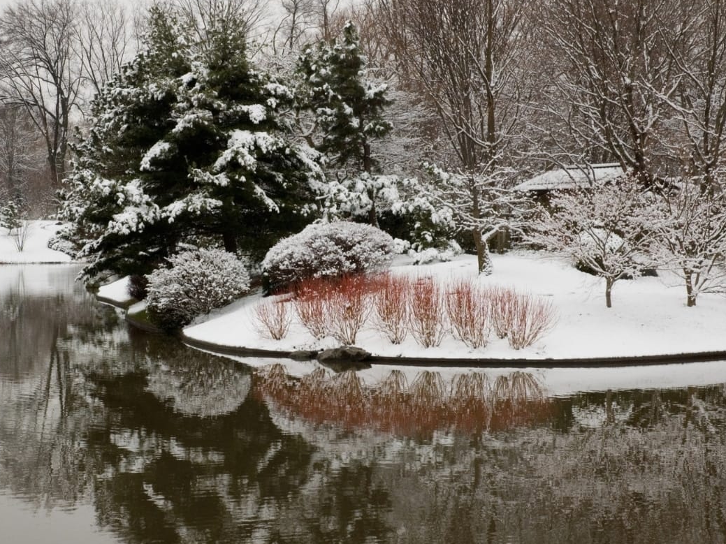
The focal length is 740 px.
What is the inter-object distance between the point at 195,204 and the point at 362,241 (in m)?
4.53

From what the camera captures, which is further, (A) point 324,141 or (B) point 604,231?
(A) point 324,141

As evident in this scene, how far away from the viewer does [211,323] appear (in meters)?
18.0

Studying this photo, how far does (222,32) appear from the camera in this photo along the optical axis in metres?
21.5

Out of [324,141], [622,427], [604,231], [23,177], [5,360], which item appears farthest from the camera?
[23,177]

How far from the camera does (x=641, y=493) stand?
6892 mm

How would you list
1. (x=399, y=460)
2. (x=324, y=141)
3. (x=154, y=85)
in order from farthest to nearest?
(x=324, y=141) > (x=154, y=85) > (x=399, y=460)

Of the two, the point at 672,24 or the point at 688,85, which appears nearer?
the point at 672,24

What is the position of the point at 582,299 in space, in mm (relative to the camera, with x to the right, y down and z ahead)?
(4945, 615, 16884)

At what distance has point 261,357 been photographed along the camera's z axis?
50.5ft

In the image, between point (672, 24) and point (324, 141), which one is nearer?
point (672, 24)

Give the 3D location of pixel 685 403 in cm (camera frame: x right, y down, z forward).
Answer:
(453, 186, 1058)

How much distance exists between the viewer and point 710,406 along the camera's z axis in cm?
1039

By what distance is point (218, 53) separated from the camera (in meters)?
21.4

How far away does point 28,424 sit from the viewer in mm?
9464

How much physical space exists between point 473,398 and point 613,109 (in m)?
13.2

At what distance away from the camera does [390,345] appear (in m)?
15.0

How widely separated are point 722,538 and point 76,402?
28.3 ft

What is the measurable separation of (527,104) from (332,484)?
17.3 metres

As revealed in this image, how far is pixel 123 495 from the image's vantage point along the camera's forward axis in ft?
22.3

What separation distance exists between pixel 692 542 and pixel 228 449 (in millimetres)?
4795

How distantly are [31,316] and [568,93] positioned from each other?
57.2 feet

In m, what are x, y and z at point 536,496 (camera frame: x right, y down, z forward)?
(1.56, 2.03, 6.74)
